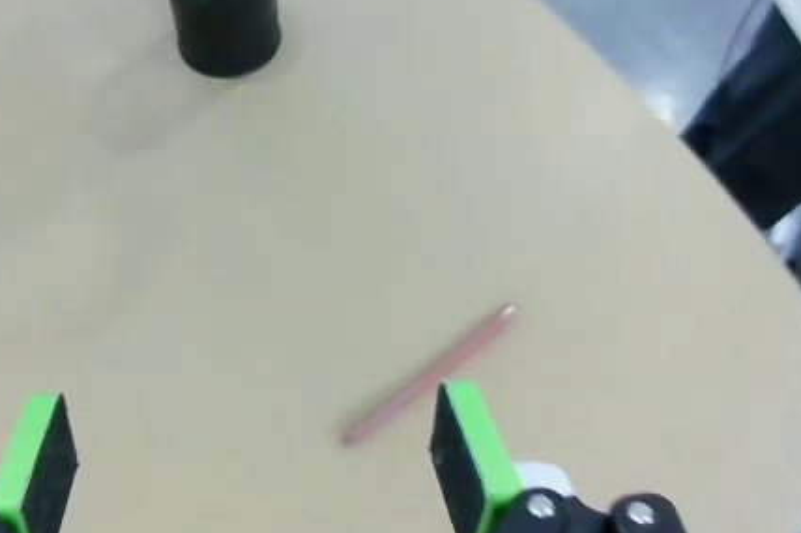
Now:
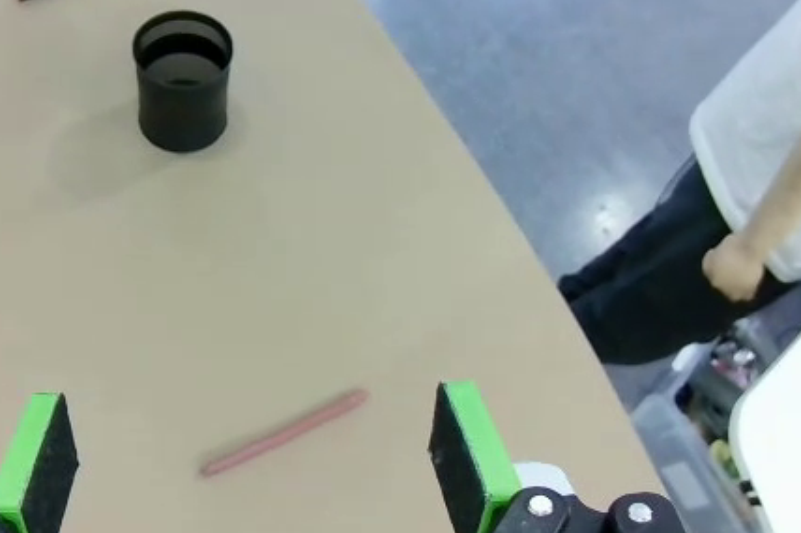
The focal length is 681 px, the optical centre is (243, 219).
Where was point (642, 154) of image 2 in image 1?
[691, 28]
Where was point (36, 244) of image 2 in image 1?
[91, 212]
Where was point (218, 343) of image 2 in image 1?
[332, 282]
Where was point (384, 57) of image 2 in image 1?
out of view
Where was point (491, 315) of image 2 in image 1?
[631, 190]
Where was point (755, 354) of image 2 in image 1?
out of view
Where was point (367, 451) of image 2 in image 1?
[535, 375]
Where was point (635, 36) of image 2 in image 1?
out of view
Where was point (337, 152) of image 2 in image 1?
[416, 41]
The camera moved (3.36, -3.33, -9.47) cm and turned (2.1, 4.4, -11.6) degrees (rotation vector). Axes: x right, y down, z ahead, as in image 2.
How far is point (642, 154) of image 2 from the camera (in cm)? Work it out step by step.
Same point in image 1: (691, 28)
Lens distortion: too large to triangulate
Depth by eye ≈ 182.2 cm
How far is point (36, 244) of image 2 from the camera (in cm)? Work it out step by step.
Same point in image 1: (91, 212)
Lens distortion: small
With the camera's turn undone = (91, 212) rotated by (-2.1, -4.4, 11.6) degrees = (38, 201)
Disparity in y = 201 − 244 = -43 px
Pixels from centre = 201 − 219 = -18 px
Depth = (focal length × move down − pixels from centre × move ahead) / disparity = (681 × (-3.33) − (-18) × (-9.47)) / (-43) = (-2267.73 − 170.46) / (-43) = -2438.19 / (-43) = 56.7 cm
